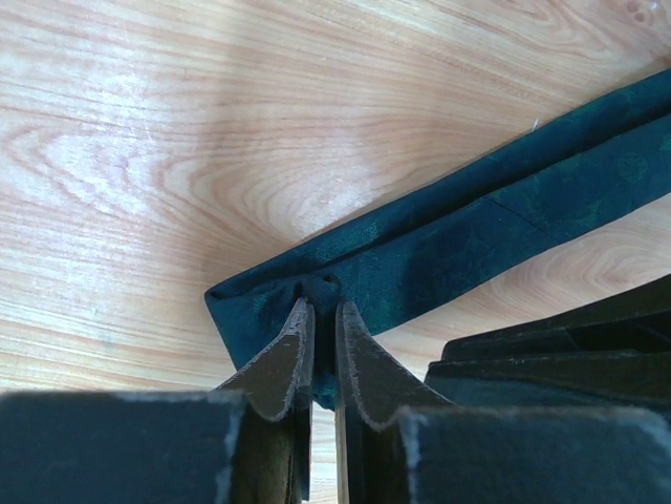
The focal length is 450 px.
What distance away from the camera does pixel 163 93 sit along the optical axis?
0.13 meters

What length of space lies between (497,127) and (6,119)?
157mm

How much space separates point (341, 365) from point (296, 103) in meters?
0.09

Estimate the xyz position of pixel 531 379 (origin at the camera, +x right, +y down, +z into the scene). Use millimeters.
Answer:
(52, 34, 120)

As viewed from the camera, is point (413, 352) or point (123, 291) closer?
point (123, 291)

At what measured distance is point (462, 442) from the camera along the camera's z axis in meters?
0.03

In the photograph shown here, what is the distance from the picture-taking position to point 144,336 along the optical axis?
0.510 feet

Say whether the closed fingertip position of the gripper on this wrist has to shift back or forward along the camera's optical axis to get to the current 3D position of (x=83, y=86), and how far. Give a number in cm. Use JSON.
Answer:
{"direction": "back", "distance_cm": 2.2}

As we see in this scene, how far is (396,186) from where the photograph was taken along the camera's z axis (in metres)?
0.16

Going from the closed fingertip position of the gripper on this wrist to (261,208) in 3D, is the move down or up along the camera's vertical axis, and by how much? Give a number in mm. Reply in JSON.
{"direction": "up", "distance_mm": 33}

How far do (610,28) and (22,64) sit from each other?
19.4 centimetres

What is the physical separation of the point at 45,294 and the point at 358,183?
0.11 meters

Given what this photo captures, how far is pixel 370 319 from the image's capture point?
6.71 inches

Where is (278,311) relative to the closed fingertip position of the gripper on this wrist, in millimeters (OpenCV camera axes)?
(-17, 2, 9)

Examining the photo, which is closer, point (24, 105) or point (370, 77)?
point (24, 105)

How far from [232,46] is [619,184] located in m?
0.15

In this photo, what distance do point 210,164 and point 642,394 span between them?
0.13m

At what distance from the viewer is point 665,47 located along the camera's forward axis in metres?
0.17

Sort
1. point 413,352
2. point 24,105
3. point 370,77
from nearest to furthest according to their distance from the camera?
point 24,105 → point 370,77 → point 413,352

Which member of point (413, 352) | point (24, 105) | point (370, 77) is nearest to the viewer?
point (24, 105)

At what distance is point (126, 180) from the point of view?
0.14 meters

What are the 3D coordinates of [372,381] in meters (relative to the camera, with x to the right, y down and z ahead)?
(0.007, 0.024, 0.082)

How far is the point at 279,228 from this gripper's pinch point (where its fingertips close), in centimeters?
3.2

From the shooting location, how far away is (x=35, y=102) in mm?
125

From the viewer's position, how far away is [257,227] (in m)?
0.15

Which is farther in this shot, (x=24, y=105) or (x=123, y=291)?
(x=123, y=291)

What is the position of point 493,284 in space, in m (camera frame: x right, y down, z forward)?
(0.066, 0.013, 0.189)
